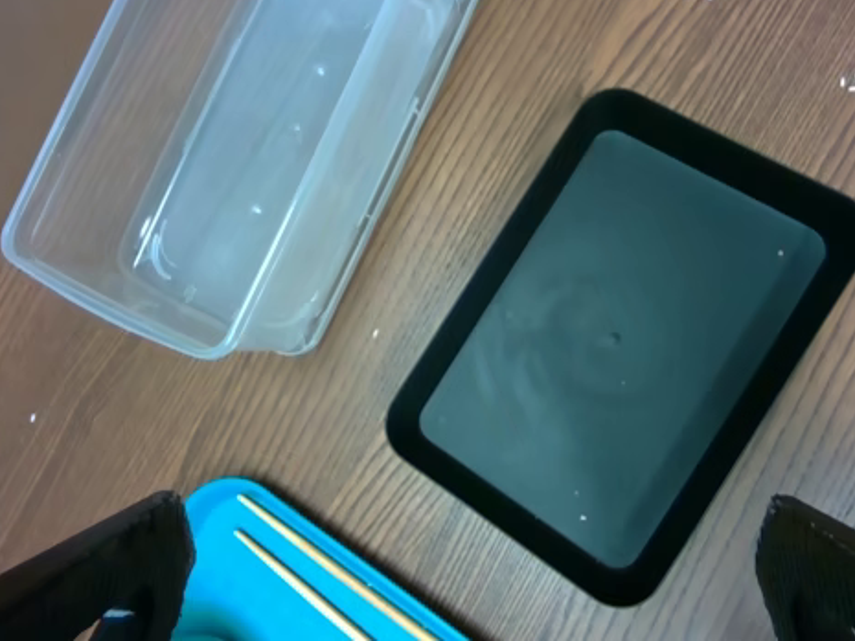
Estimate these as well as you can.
How far does the hand need to go straight ahead to be even with the black tray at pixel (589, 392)?
A. 106 millimetres
B. 165 millimetres
C. 401 millimetres
D. 258 millimetres
D. 258 millimetres
By how much should the gripper move forward to bring its tips level with the chopstick at pixel (352, 583)?
A. 211 millimetres
B. 99 millimetres
A. 211 millimetres
The chopstick at pixel (352, 583), left of the hand or right of it?
A. right
B. left
B. left
so is the black tray left of the tool tip or what
A. Yes
B. No
B. No
